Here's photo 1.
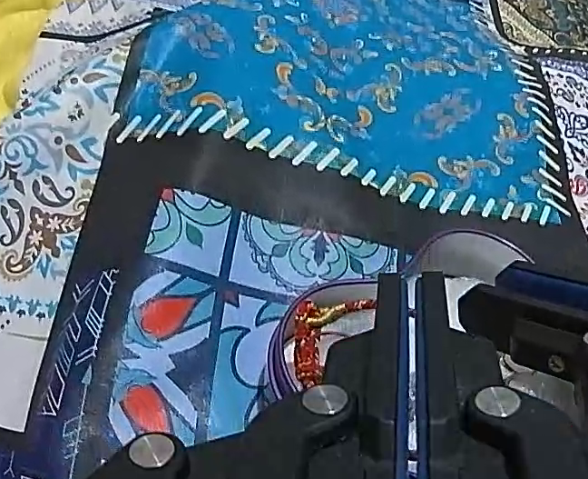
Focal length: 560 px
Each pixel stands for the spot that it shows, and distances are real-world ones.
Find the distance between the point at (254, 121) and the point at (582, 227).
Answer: 0.163 m
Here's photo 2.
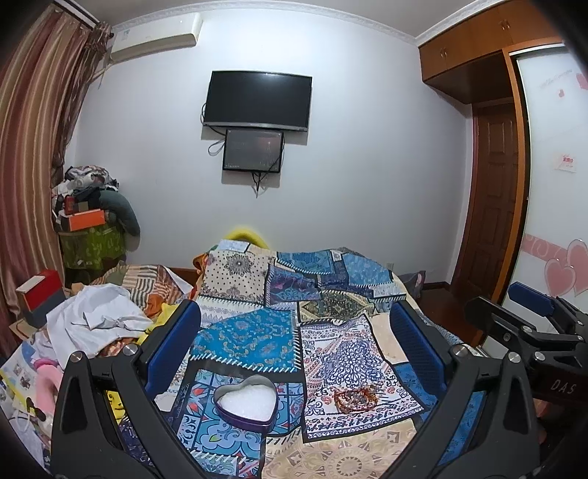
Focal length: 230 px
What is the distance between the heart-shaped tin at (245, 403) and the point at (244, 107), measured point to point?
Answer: 1.576 m
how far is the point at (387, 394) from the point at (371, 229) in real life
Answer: 1.593 m
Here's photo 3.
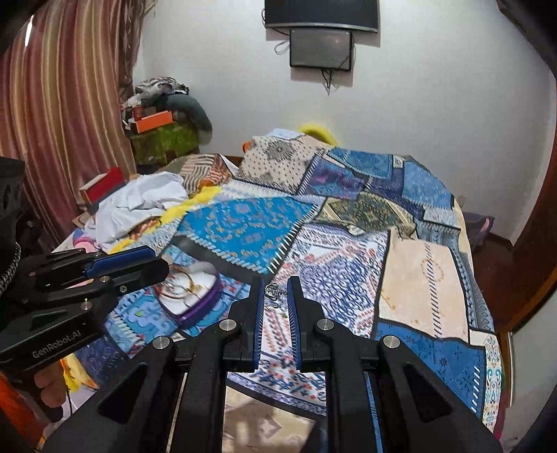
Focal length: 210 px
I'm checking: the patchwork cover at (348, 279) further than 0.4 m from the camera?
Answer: no
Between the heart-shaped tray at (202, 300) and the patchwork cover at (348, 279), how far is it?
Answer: 0.187 m
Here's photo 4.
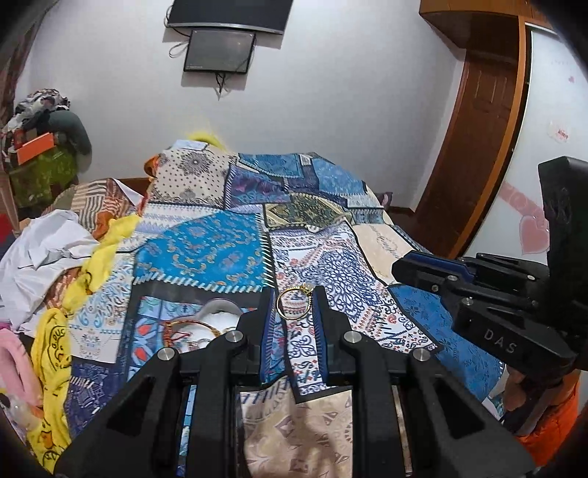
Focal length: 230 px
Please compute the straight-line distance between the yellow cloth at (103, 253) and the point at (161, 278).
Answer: 0.212 m
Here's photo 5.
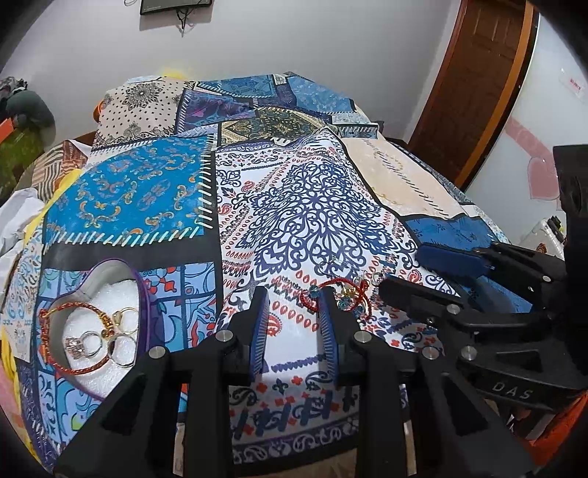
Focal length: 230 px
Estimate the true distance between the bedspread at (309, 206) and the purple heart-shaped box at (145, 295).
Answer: 0.131 m
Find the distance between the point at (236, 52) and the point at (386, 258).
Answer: 1.412 m
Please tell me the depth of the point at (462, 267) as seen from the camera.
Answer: 0.126 m
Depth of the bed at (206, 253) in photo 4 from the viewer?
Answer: 0.347 m
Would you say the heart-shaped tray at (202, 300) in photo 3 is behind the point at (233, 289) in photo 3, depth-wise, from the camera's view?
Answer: no
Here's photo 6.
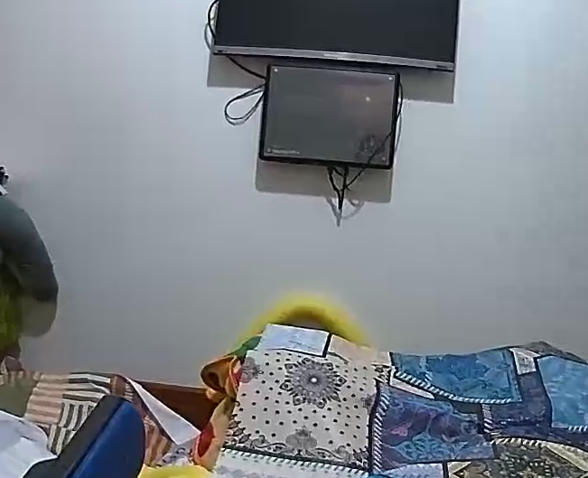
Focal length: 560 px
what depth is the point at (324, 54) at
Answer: 1.575 m
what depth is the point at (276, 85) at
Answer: 1.593 m
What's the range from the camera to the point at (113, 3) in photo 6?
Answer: 1.671 m
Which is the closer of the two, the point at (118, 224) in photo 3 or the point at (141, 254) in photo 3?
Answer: the point at (141, 254) in photo 3
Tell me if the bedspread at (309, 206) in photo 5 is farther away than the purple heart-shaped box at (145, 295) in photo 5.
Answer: yes
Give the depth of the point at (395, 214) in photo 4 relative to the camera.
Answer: 2.217 m
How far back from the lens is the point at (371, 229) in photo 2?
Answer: 1.758 m
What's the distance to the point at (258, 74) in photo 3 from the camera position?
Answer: 1.237 m
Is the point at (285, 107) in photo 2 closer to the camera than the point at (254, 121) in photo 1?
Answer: no
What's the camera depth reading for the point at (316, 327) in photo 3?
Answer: 0.077 m
